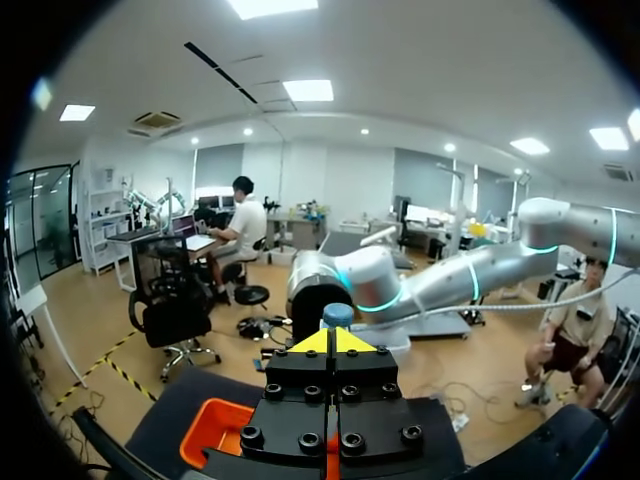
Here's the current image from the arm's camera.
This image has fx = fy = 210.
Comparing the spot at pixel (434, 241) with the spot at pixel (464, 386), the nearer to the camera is the spot at pixel (464, 386).
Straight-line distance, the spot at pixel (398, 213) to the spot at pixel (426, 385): 394 centimetres.
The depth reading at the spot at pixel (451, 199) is 466 centimetres.
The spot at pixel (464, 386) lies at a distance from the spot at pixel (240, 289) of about 205 centimetres.
